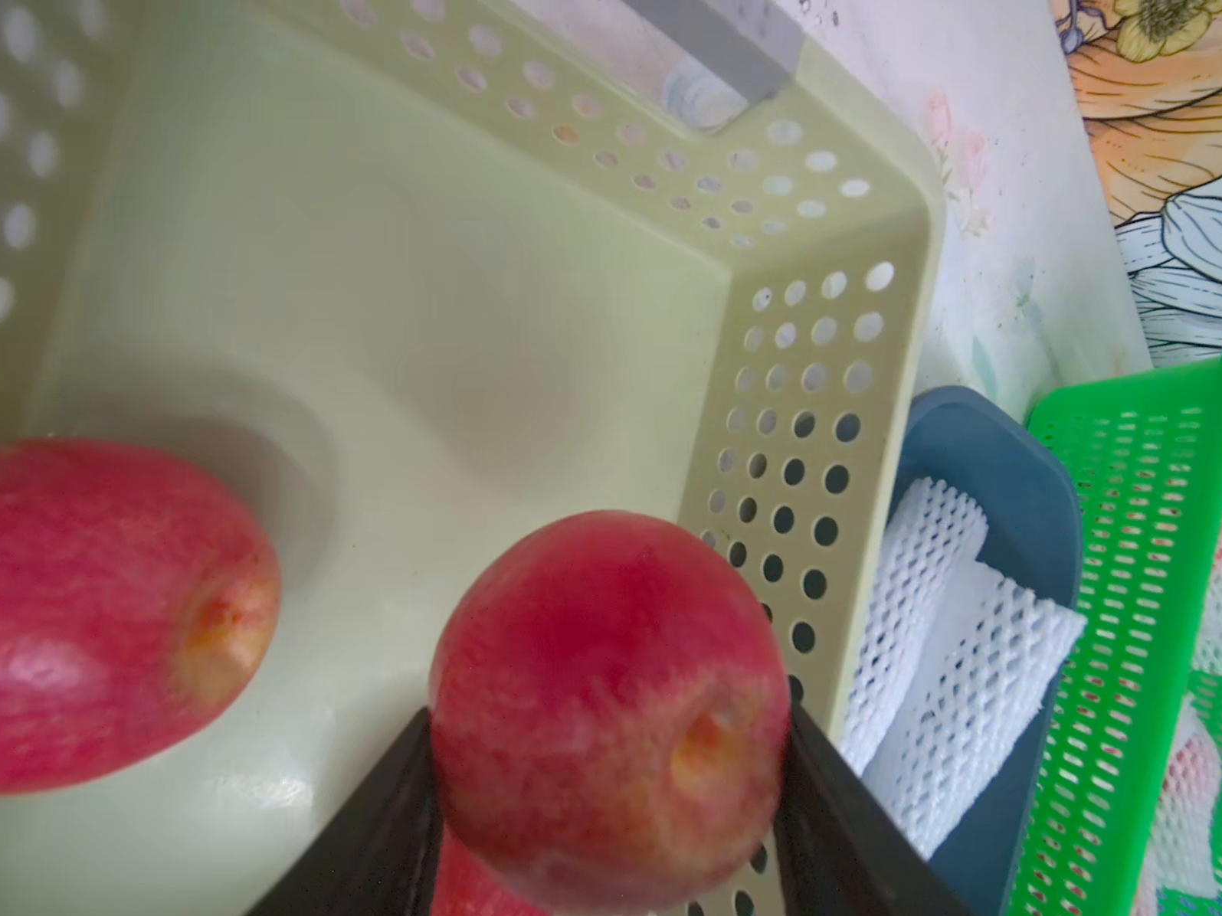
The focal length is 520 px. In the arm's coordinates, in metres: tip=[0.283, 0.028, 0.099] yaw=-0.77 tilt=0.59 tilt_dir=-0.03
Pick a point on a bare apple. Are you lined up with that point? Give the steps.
Bare apple: pixel (609, 637)
Going straight down, the gripper lands at: (614, 735)
Gap right in the image: about -0.009 m
Gap up in the image: about 0.027 m
Image right, in the arm's axes = (cos(yaw), sin(yaw)) = (cos(-0.77), sin(-0.77)) = (0.718, -0.696)
Image up, in the arm's axes = (-sin(yaw), cos(yaw)) = (0.696, 0.718)
Move = gap right * image right + gap up * image up = -0.009 * (0.718, -0.696) + 0.027 * (0.696, 0.718) = (0.012, 0.026) m
Goal = tip + move = (0.283, 0.028) + (0.012, 0.026) = (0.295, 0.054) m
Length of the move = sqrt(0.012^2 + 0.026^2) = 0.029 m
Lined up (within 0.02 m)? 0.029 >= 0.02, so no
